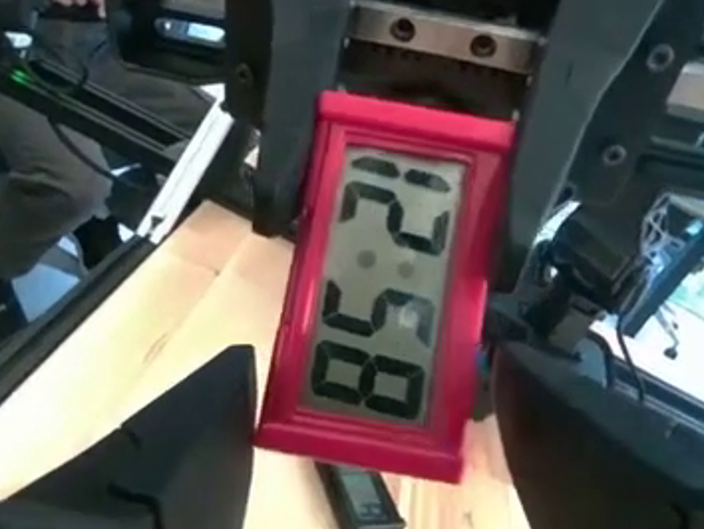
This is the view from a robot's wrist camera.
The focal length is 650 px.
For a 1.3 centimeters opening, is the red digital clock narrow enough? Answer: no
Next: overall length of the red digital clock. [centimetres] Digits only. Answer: 5.8
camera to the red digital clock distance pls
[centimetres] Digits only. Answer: 10.5
